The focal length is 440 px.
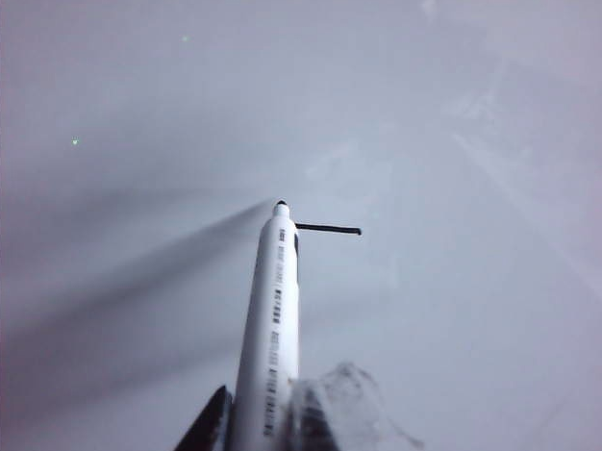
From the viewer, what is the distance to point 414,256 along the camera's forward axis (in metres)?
0.21

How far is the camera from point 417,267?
0.702 ft

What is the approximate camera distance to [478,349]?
228mm

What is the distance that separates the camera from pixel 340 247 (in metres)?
0.21

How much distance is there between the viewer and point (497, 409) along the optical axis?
242 mm

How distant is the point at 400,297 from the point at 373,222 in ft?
0.14

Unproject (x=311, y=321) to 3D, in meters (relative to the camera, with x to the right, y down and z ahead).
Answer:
(0.005, 0.051, 0.233)

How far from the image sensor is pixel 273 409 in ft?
0.30

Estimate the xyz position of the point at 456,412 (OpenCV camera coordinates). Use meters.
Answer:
(0.087, 0.104, 0.244)

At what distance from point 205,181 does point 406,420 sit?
17.3 cm

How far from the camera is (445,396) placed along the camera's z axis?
9.51 inches

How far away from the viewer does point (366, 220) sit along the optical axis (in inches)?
8.17

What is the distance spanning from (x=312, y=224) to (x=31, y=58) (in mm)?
151

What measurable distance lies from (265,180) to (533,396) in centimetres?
18.3
